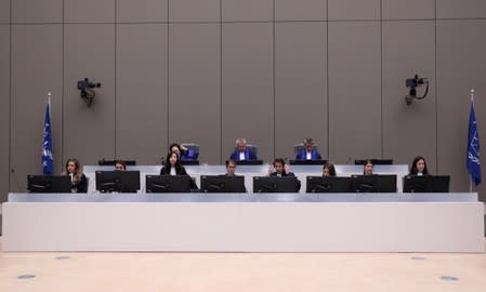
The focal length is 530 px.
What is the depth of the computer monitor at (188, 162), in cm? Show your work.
Endpoints: (180, 162), (199, 162)
Physical size ≈ 32.5 cm
Size in pixels = 199 - 180 = 19 px
Distance = focal length * physical size / size in pixels = 530 * 32.5 / 19 = 906.6 cm
